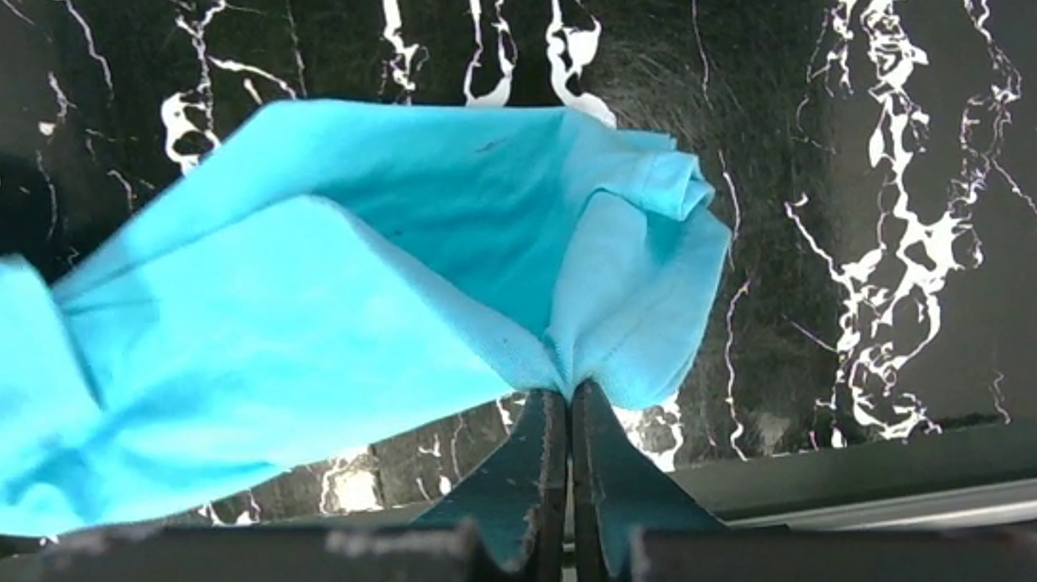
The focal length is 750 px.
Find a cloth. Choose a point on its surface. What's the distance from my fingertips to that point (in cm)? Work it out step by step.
Where the fingertips would meet: at (569, 400), depth ≈ 14.9 cm
Cloth: at (370, 271), depth ≈ 31.0 cm
Forward = object depth - fingertip depth = 31.0 - 14.9 = 16.1 cm
Right of the fingertips ≈ -8.5 cm
Down from the fingertips ≈ -3.3 cm
Total distance = √(forward² + right² + down²) = √(16.1² + (-8.5)² + (-3.3)²) = 18.5 cm
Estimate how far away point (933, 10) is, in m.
0.319
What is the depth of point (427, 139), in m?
0.315
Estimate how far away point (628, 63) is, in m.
0.320
